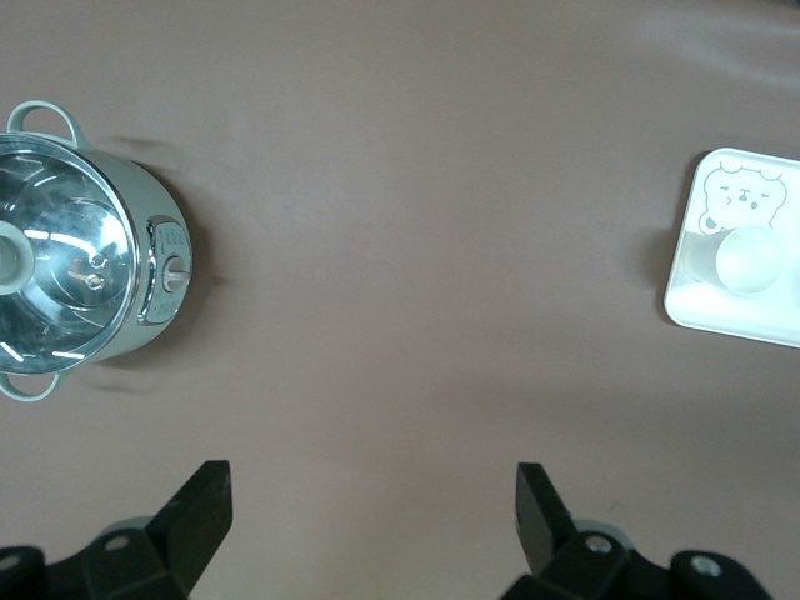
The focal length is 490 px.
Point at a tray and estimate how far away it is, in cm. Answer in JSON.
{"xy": [713, 300], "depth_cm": 60.0}
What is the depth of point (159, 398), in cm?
63.5
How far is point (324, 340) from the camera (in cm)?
62.3
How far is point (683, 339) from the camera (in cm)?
61.6
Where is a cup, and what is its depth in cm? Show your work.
Pixel: (748, 260)
Opposite edges: (735, 229), (735, 293)
Size in pixels = 293 - 229 = 64 px
True size ≈ 7.2 cm
Distance from the camera = focal length × true size / size in pixels = 490 × 7.2 / 64 = 55.1 cm
